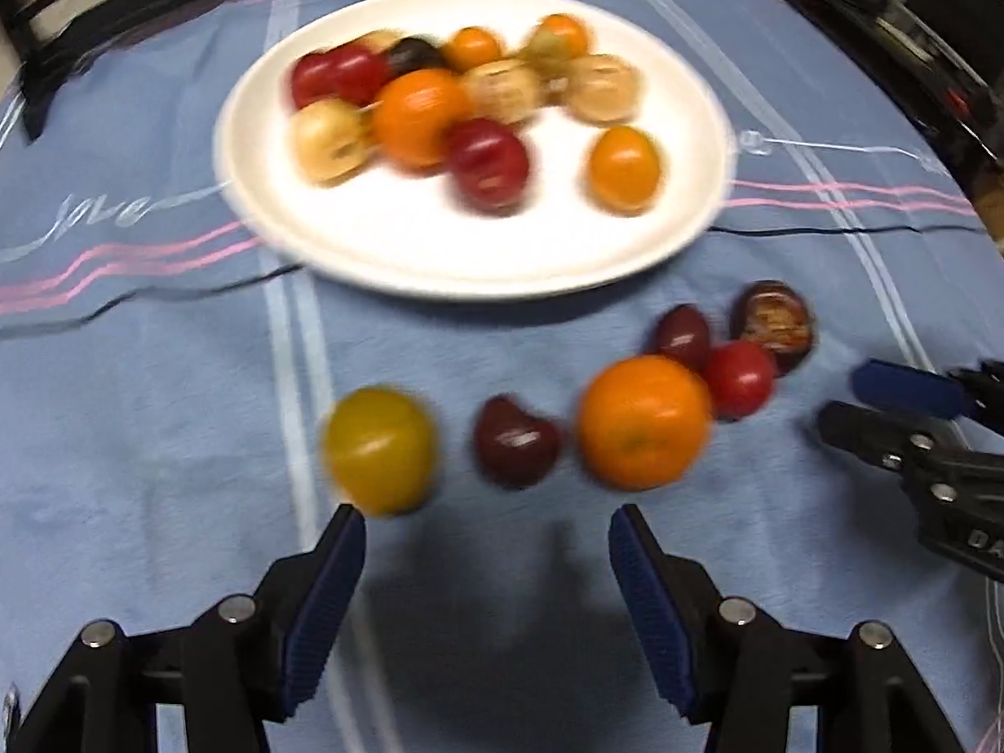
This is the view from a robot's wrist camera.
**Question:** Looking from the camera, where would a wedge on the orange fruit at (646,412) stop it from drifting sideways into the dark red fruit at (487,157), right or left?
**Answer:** Left.

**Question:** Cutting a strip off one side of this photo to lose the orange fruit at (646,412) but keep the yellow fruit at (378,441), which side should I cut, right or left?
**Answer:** Right.

